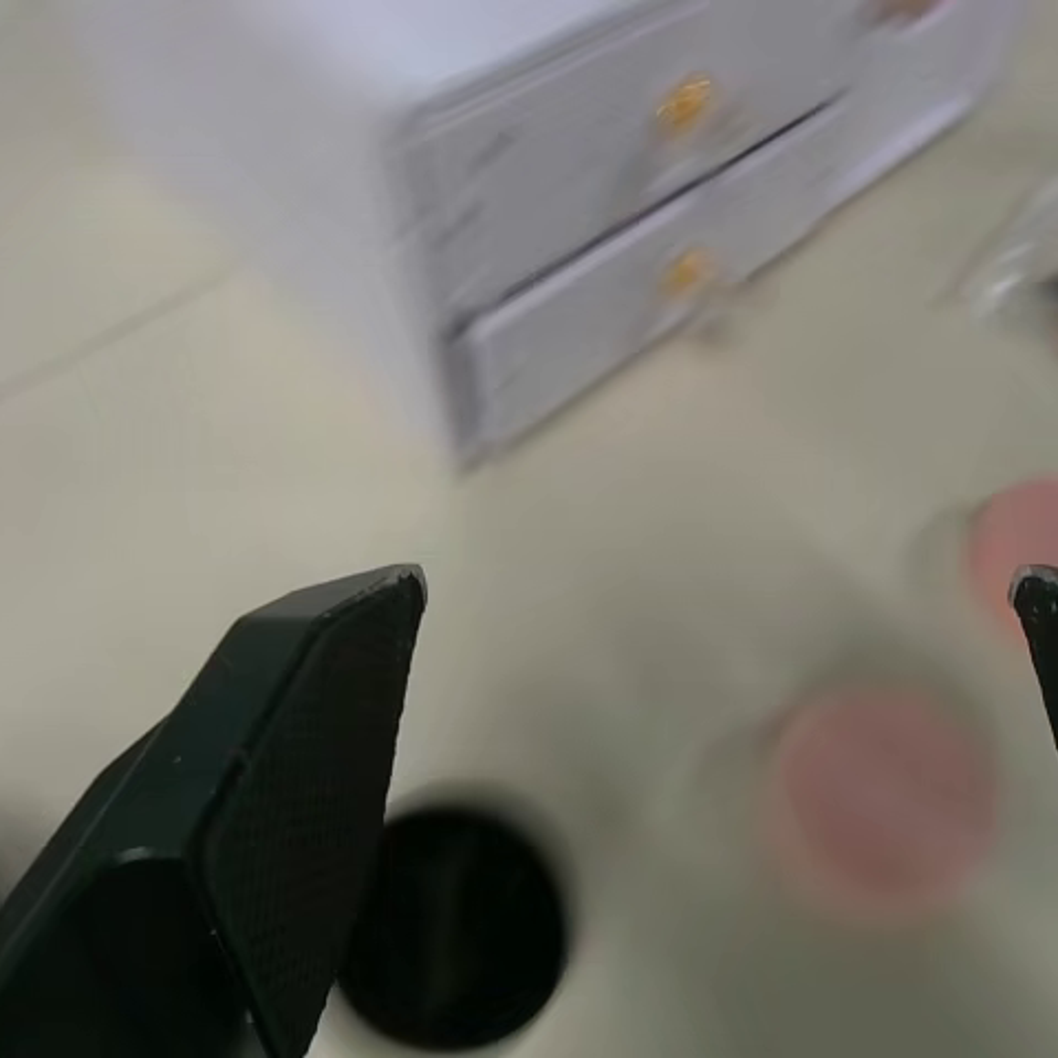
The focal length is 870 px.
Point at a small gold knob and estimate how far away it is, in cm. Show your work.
Position in the image: (679, 111)
Endpoints: (663, 127), (710, 80)
Span in pixels = √((710 − 663)² + (127 − 80)²) = 66 px
Physical span ≈ 1.7 cm
Distance from the camera = focal length × physical span ÷ span in pixels = 870 × 1.7 ÷ 66 = 22.4 cm
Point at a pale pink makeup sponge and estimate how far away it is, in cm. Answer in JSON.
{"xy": [856, 860], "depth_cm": 20.1}
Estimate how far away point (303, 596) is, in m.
0.082
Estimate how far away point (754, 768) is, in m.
0.224
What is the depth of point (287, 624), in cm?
7.3
